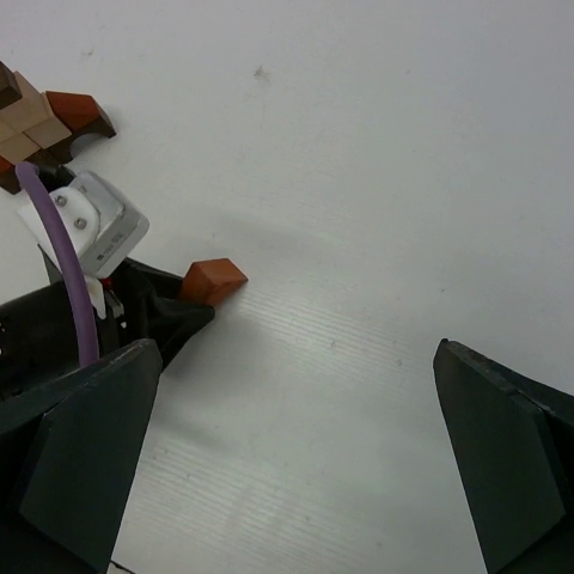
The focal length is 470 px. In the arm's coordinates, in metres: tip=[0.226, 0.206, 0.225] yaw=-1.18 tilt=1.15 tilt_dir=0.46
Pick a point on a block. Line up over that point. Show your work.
Block: pixel (211, 281)
Going straight down, the gripper lands at: (338, 394)
Offset right in the picture ≈ -0.095 m
Offset up in the picture ≈ 0.085 m
Picture right, in the arm's axes = (cos(yaw), sin(yaw)) = (cos(-1.18), sin(-1.18)) = (0.381, -0.925)
Picture up, in the arm's axes = (-sin(yaw), cos(yaw)) = (0.925, 0.381)
Move = offset right * picture right + offset up * picture up = -0.095 * (0.381, -0.925) + 0.085 * (0.925, 0.381) = (0.042, 0.120) m
Goal = tip + move = (0.226, 0.206) + (0.042, 0.120) = (0.268, 0.326) m
Distance to move = sqrt(0.042^2 + 0.120^2) = 0.127 m
Lined up before moving (within 0.02 m)? 0.127 >= 0.02, so no
